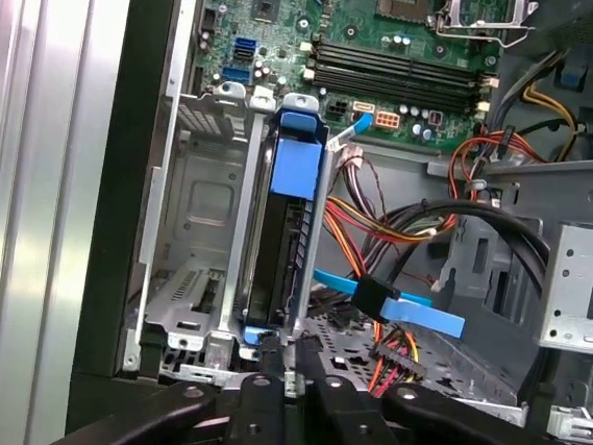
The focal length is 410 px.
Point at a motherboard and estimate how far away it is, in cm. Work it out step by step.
Position in the image: (327, 23)
Edges: (204, 6), (498, 56)
Span in pixels = sqrt((498 - 204)^2 + (56 - 6)^2) = 298 px
Physical span ≈ 24.4 cm
Depth = focal length * physical span / span in pixels = 410 * 24.4 / 298 = 33.6 cm
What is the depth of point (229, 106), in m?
0.215
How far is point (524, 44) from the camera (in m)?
0.329
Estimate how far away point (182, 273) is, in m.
0.314
